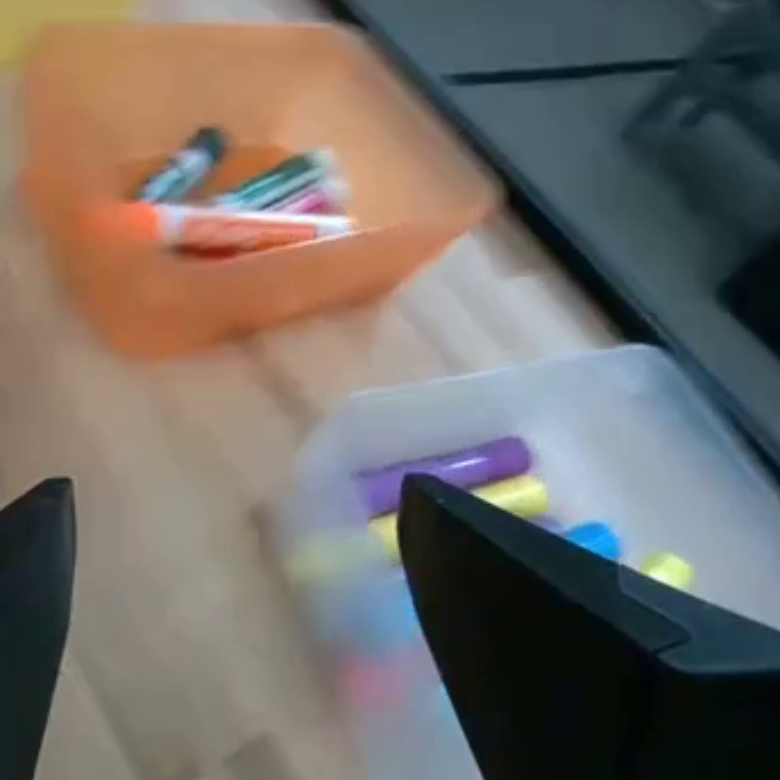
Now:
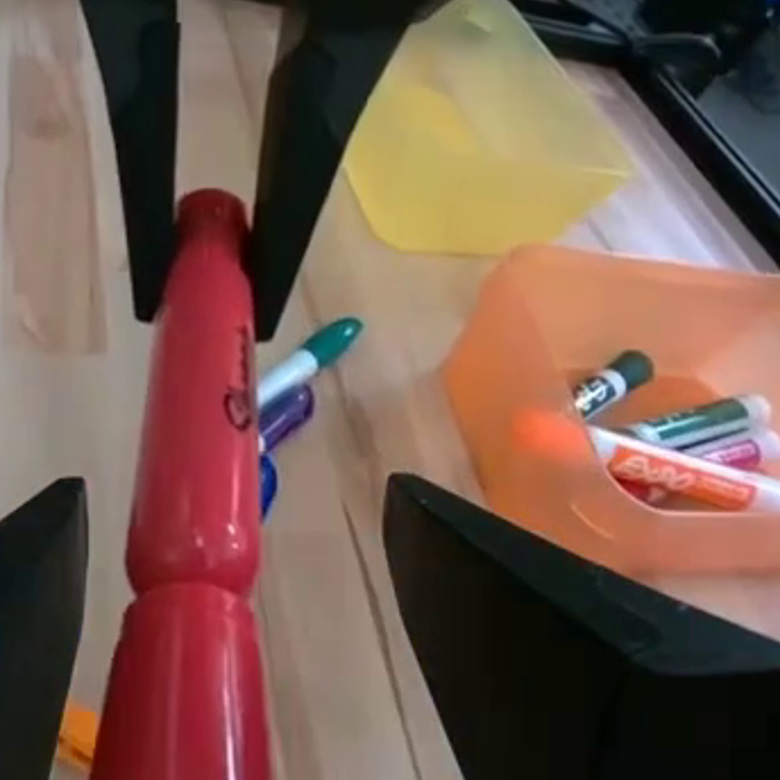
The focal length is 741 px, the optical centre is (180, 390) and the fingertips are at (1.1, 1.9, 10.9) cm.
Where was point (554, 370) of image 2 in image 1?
[128, 160]
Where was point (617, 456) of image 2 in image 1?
[188, 228]
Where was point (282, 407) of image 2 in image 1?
out of view
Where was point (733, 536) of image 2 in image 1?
[294, 272]
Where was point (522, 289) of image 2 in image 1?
[57, 75]
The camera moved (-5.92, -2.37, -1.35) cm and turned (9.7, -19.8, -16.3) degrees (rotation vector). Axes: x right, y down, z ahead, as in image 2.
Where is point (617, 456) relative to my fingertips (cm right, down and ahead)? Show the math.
Match in image 1: (188, 228)
Lens distortion: small
Without the rotation = (188, 228) rotated by (-9.7, 19.8, 16.3) degrees = (481, 395)
Parallax in x = 481 - 617 = -136 px
Pixels from centre = 481 - 180 = 301 px
Depth = (focal length * move right - pixels from centre * move ahead) / parallax = (741 * (-5.92) - 301 * (-1.35)) / (-136) = (-4386.72 - (-406.35)) / (-136) = -3980.37 / (-136) = 29.3 cm
Right of the camera ≈ 17.5 cm
Down from the camera ≈ 2.7 cm
From the fingertips = (right, down, depth) - fingertips = (17.5, 2.7, 29.3) - (1.1, 1.9, 10.9) = (16.4, 0.8, 18.4) cm
Between the fingers? no
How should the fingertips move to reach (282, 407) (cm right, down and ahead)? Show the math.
Match in image 1: out of view, so can't triangulate
Depth by eye ≈ 29.8 cm
Right of the camera = (x - centre x) * depth / focal length = (282 - 180) * 29.8 / 741 = 4.1 cm
Down from the camera = (y - centre y) * depth / focal length = (407 - 390) * 29.8 / 741 = 0.7 cm
From the fingertips = (right, down, depth) - fingertips = (4.1, 0.7, 29.8) - (1.1, 1.9, 10.9) = (3.0, -1.2, 18.9) cm
Between the fingers? no
